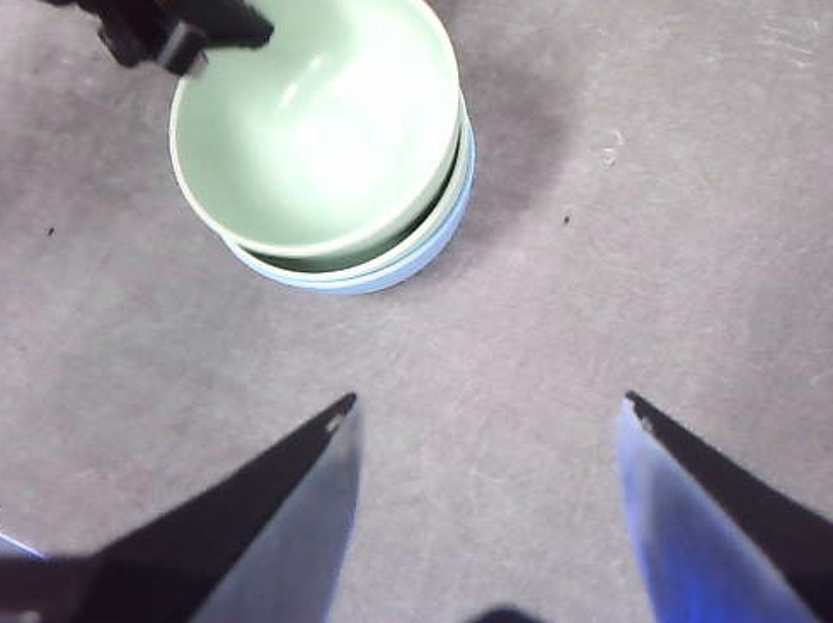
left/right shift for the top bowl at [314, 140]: 8.9 cm to the left
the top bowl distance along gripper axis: 27.0 cm
